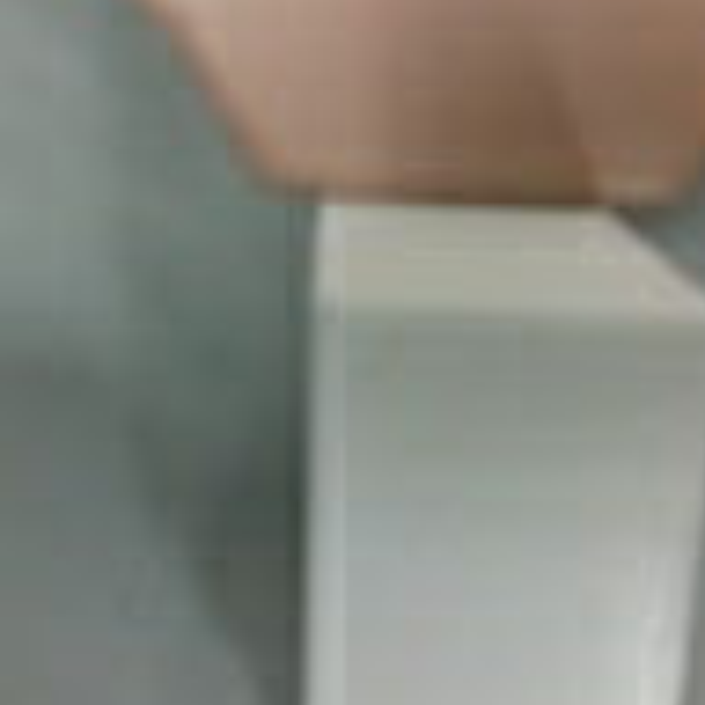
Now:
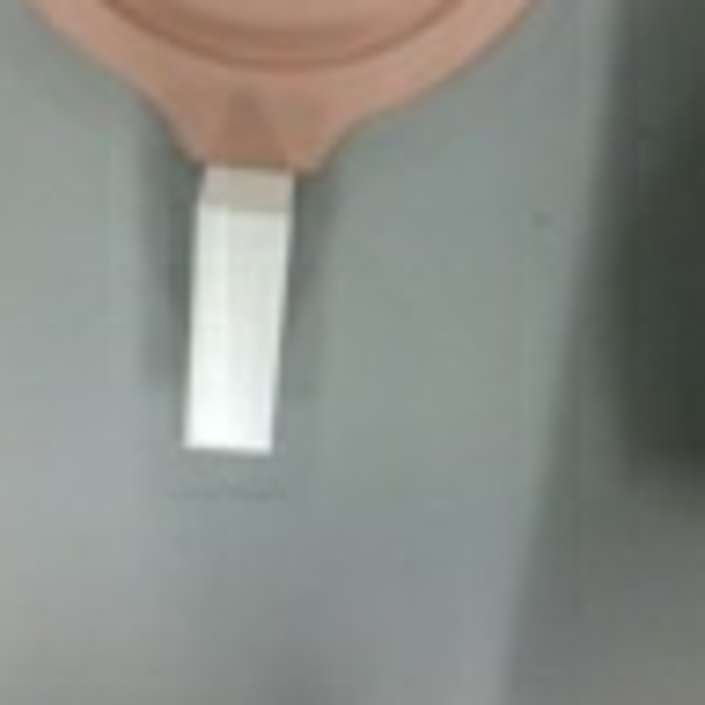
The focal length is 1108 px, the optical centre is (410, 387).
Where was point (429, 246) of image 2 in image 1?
out of view
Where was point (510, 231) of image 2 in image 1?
out of view
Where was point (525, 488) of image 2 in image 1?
out of view
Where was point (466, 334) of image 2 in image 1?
out of view
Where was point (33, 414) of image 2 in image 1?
out of view
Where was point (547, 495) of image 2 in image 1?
out of view
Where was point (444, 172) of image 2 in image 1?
out of view
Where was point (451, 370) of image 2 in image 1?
out of view
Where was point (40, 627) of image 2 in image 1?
out of view
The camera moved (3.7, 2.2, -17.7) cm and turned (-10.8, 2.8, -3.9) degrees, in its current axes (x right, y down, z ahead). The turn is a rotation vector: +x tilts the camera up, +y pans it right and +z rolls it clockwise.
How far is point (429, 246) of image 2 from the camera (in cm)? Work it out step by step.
Match in image 1: out of view, so can't triangulate
Depth ≈ 27.7 cm
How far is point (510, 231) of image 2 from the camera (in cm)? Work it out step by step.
Match in image 1: out of view, so can't triangulate
Depth ≈ 27.6 cm
